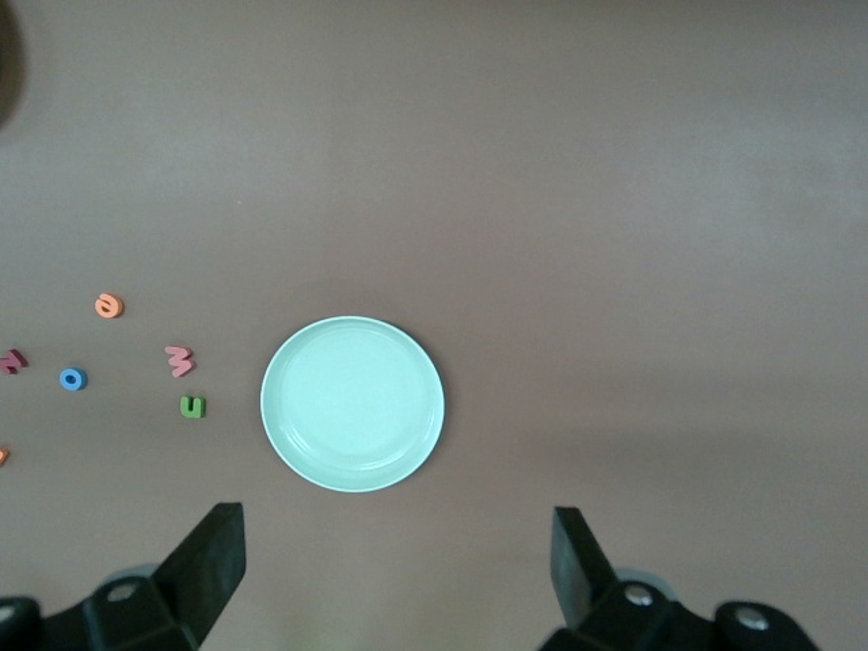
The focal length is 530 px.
[request] Give your best guess for how wide the blue plate is. Report lengths in metres.
[reply] 0.199
[request] the depth at the blue plate? Report lengths in metres.
[reply] 0.588
